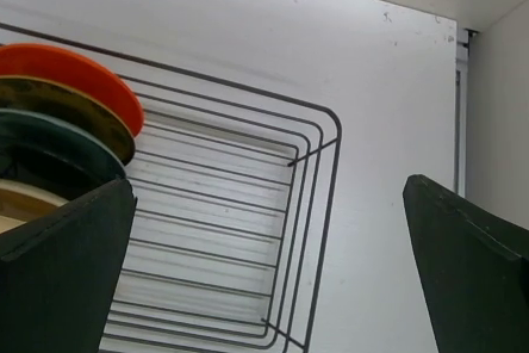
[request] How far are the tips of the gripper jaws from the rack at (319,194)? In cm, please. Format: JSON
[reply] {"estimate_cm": 42}
